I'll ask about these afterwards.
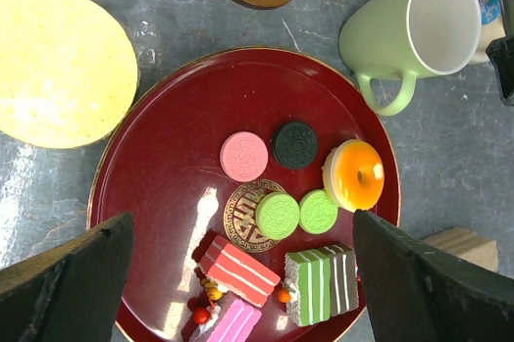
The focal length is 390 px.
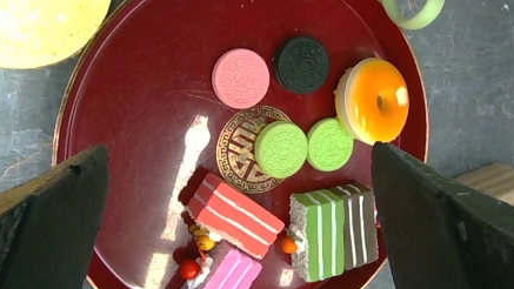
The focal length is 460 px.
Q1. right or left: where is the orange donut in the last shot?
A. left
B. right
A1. B

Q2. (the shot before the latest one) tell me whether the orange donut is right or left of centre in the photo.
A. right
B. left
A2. A

